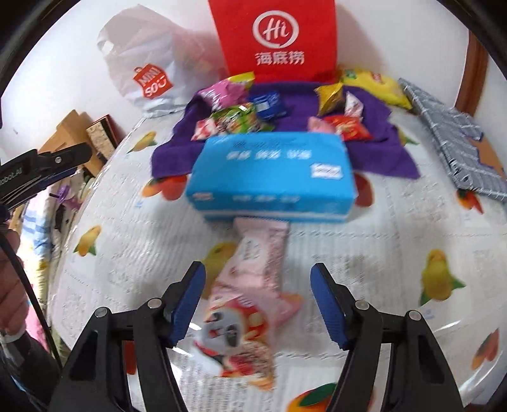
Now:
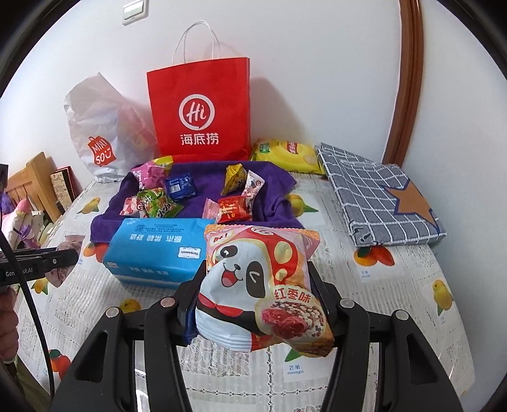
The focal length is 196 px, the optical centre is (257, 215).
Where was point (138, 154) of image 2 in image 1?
[202, 78]
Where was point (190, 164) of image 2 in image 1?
[270, 85]
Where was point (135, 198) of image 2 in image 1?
[210, 119]
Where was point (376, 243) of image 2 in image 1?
[472, 187]
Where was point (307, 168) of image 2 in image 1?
[395, 100]
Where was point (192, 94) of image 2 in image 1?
[269, 10]
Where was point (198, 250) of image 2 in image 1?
[339, 168]
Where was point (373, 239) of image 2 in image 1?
[470, 183]
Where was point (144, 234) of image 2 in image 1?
[250, 150]
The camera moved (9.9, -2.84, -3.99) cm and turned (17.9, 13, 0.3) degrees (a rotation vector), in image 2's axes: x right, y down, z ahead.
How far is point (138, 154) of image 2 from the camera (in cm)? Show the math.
Match in image 1: (202, 78)
Lens distortion: too large to triangulate
Depth ≈ 41.4 cm
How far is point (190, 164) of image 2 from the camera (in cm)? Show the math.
Match in image 1: (270, 85)
Lens distortion: too large to triangulate
Depth ≈ 42.7 cm
